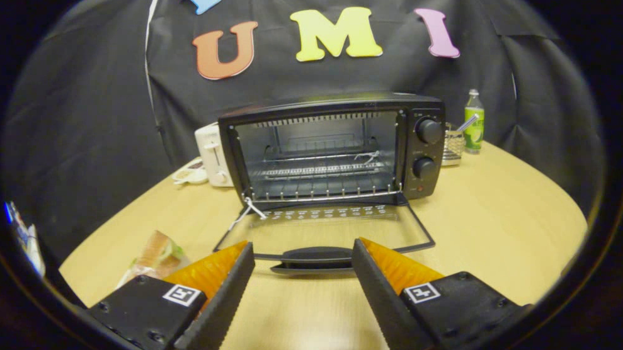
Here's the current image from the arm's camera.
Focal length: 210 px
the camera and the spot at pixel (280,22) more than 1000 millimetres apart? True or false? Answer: false
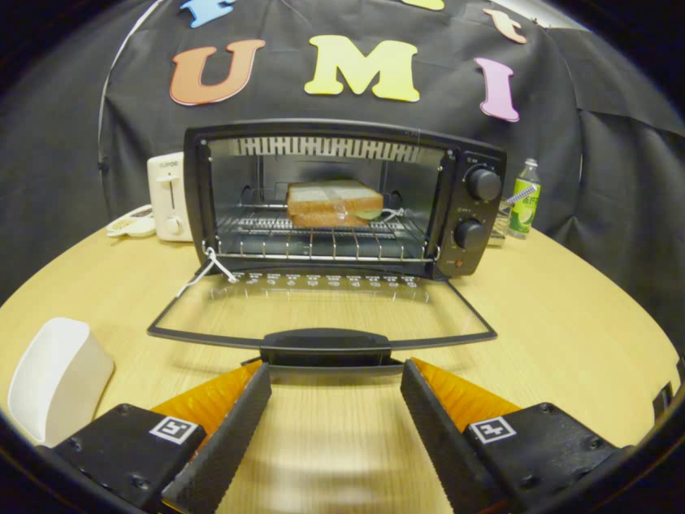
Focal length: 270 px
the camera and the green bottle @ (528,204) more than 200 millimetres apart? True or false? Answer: true
